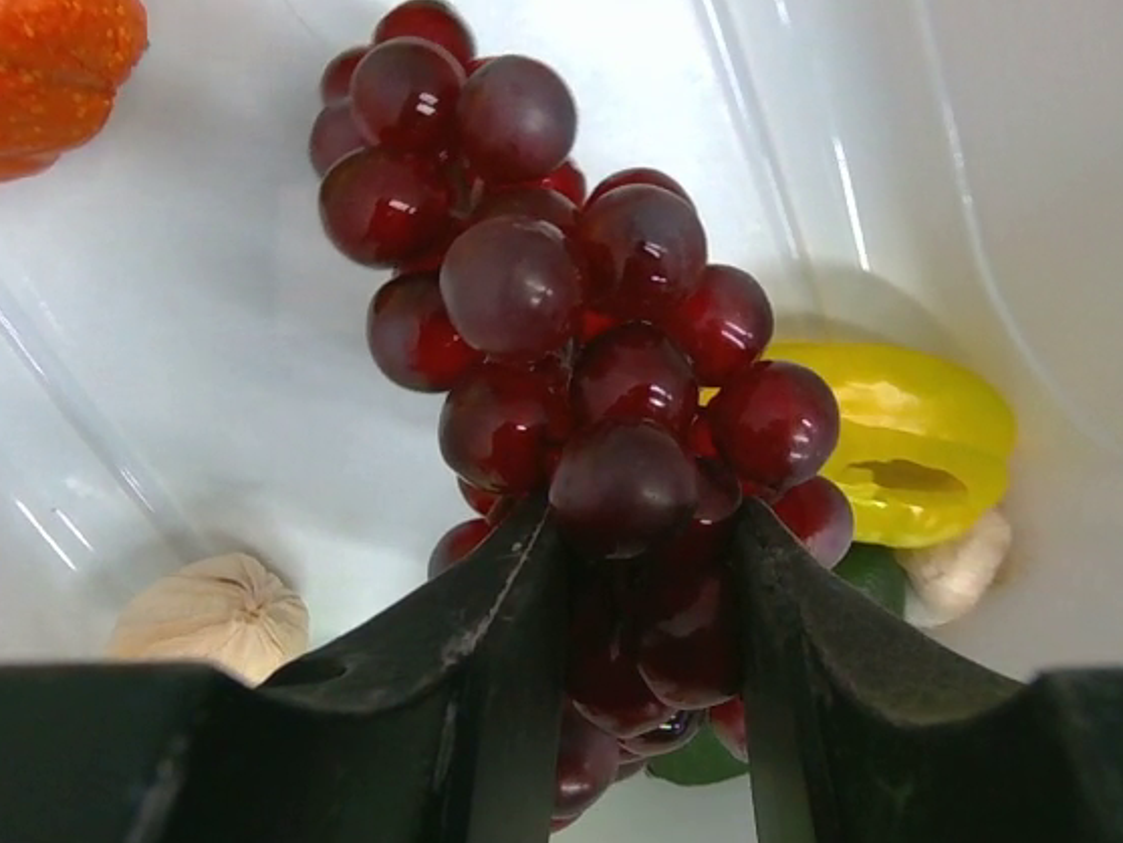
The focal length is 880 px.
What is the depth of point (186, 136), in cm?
21.1
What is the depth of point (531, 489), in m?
0.132
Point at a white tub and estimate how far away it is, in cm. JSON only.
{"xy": [1061, 132], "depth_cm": 17.8}
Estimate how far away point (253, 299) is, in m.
0.228
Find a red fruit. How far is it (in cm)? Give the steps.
Location: (771, 408)
Edge pixels: (731, 379), (820, 467)
Size in the image = sqrt((820 - 731)**2 + (467 - 379)**2) = 125 px
True size ~ 1.9 cm
Distance = focal length * true size / size in the image = 880 * 1.9 / 125 = 13.4 cm
